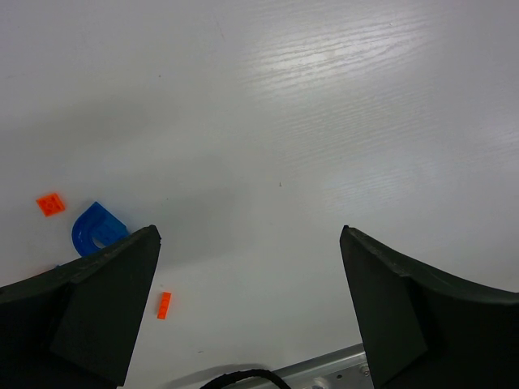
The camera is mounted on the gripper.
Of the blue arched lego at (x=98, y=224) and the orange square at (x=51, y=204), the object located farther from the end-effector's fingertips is the orange square.
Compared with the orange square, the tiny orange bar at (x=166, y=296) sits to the right in the photo.
